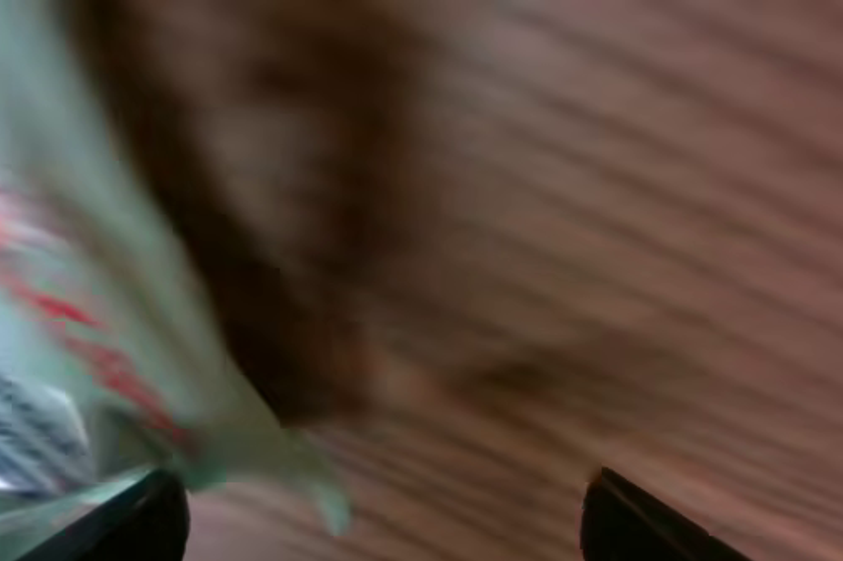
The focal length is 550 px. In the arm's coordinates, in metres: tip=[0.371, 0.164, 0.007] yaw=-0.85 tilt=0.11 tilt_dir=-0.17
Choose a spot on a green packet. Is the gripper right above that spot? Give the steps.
Green packet: pixel (46, 377)
Where the gripper would land: (376, 457)
Error right in the image: about -0.059 m
Error up in the image: about 0.018 m
Image right, in the arm's axes = (cos(yaw), sin(yaw)) = (cos(-0.85), sin(-0.85)) = (0.660, -0.751)
Image up, in the arm's axes = (-sin(yaw), cos(yaw)) = (0.751, 0.660)
Move = error right * image right + error up * image up = -0.059 * (0.660, -0.751) + 0.018 * (0.751, 0.660) = (-0.025, 0.056) m
Target = tip + move = (0.371, 0.164) + (-0.025, 0.056) = (0.346, 0.220) m
Length of the move = sqrt((-0.025)^2 + 0.056^2) = 0.061 m
Lined up (within 0.02 m)? 0.061 >= 0.02, so no
